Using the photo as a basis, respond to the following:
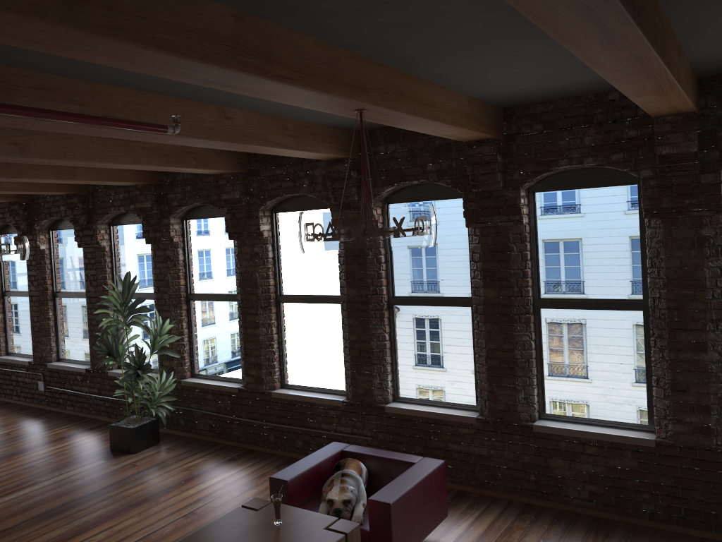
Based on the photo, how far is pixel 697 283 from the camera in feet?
15.1

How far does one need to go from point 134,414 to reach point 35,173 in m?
3.54

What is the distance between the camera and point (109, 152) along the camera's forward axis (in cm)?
544

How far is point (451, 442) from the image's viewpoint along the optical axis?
5.76 metres

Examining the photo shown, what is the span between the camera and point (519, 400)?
5402 millimetres

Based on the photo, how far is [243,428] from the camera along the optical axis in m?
7.19

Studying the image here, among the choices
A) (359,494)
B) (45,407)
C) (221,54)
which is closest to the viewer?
(221,54)

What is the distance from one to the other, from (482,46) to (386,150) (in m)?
2.57

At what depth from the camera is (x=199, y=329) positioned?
25.5 feet

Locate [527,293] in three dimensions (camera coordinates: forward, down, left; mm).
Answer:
(5374, 445, -1429)

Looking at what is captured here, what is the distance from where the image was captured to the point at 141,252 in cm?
833

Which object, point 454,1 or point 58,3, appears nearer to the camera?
point 58,3

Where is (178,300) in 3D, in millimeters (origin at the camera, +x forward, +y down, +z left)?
(7776, 732, 2269)

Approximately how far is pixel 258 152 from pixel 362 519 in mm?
2955

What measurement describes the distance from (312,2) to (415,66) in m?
1.27

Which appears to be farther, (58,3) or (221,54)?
(221,54)

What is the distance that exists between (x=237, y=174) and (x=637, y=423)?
4.54 meters

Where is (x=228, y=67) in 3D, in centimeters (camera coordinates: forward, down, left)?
(258, -72, 55)

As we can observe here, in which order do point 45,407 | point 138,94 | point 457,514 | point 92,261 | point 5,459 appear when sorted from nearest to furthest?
point 138,94 → point 457,514 → point 5,459 → point 92,261 → point 45,407

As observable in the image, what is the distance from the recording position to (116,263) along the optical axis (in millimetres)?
8625

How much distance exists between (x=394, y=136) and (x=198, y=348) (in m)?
3.81

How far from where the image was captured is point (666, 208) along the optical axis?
4.70 metres
